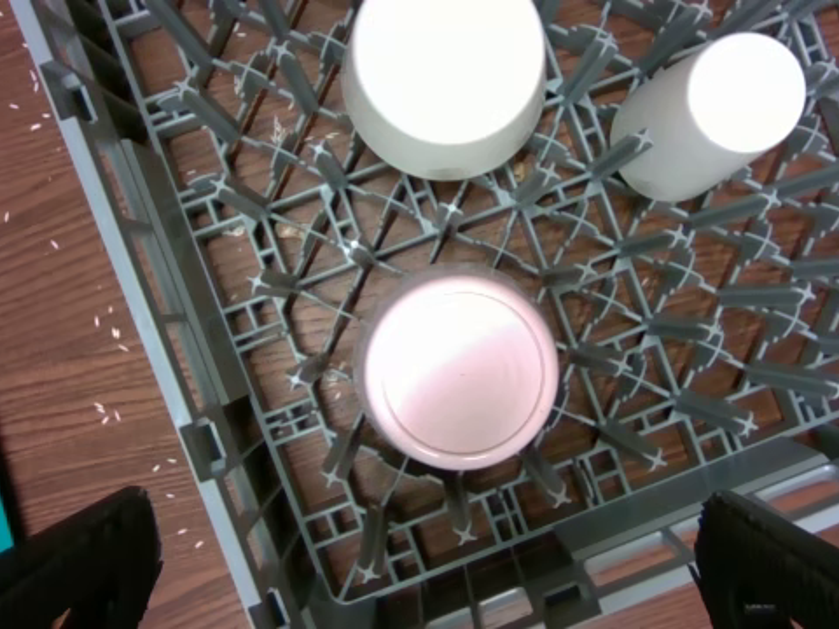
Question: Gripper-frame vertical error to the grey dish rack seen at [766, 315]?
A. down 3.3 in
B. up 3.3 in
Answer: A

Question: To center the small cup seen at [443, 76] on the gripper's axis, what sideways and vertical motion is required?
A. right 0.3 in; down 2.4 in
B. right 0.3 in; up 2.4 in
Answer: B

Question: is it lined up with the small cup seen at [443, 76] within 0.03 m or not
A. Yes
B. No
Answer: B

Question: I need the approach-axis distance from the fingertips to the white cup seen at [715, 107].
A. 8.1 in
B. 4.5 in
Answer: A

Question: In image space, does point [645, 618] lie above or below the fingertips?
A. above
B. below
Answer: B

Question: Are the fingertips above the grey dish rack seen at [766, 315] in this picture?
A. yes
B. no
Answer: B

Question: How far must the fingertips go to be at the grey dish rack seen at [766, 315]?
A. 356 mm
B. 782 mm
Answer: A

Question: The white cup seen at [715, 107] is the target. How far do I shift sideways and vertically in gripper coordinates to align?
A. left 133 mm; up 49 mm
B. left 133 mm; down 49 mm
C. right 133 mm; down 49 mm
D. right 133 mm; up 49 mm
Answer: D

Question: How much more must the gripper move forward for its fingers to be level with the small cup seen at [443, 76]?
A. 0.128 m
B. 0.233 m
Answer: B

